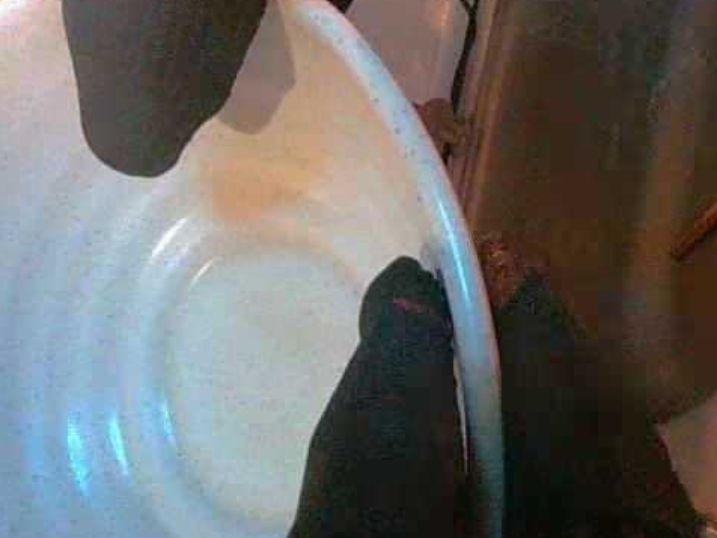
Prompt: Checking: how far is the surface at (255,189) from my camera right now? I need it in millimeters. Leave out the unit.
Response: 148

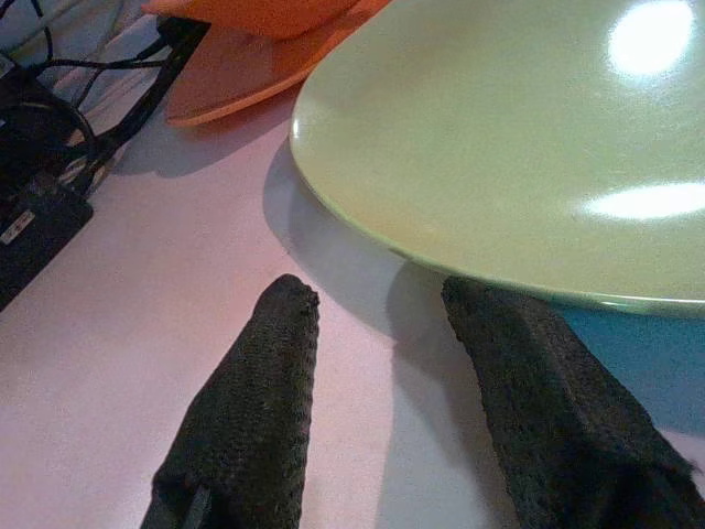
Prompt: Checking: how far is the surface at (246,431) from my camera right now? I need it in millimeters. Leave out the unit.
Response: 61

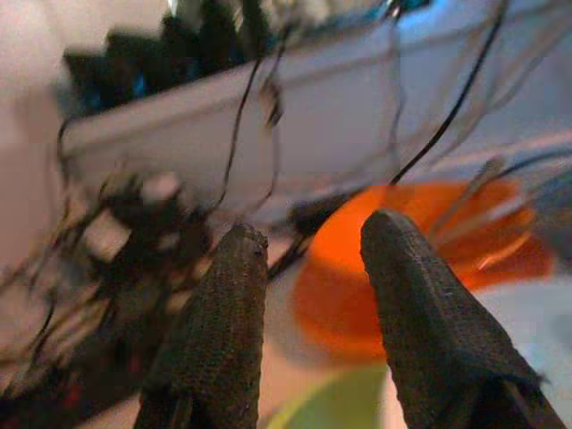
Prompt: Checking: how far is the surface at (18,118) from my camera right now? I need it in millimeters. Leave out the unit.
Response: 529

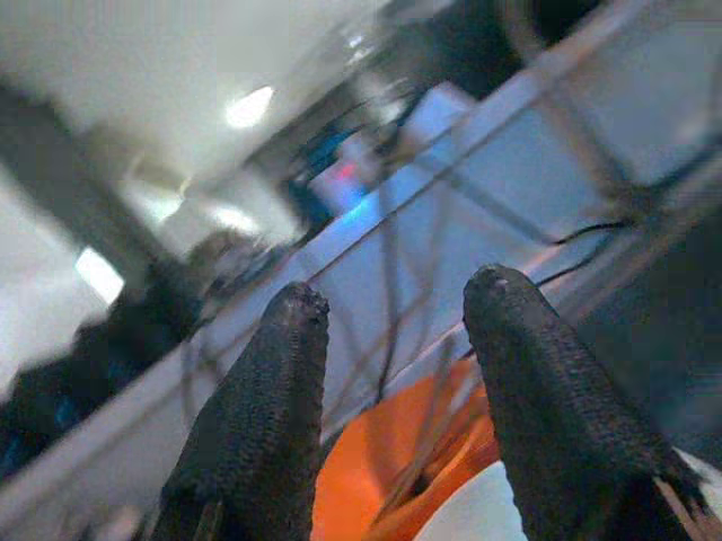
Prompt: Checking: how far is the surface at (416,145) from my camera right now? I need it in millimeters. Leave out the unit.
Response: 561

